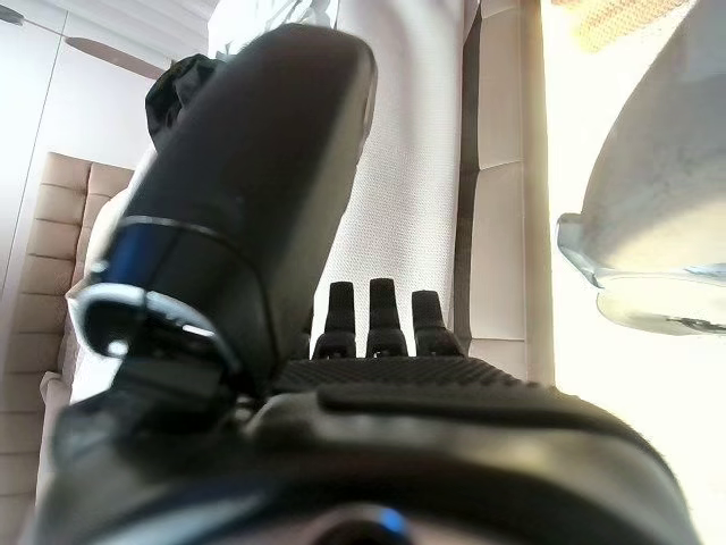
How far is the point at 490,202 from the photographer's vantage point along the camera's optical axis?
43.1 centimetres

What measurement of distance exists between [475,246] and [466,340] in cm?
11.5

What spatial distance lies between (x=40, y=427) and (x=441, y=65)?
251.7 cm

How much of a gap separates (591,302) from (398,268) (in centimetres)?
35.4

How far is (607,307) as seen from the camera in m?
0.518

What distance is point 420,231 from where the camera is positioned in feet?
1.350

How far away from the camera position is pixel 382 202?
40.9 cm

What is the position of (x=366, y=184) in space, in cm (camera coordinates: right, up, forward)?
(3.7, 10.1, 40.8)

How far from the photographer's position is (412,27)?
44.7 cm

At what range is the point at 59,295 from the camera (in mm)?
1938

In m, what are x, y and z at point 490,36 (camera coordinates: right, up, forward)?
(0.207, 0.312, 0.462)

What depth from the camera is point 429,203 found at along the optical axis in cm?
41.8

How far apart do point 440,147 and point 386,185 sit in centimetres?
9.0

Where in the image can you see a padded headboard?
[56, 228]

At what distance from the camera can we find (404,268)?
0.401 m
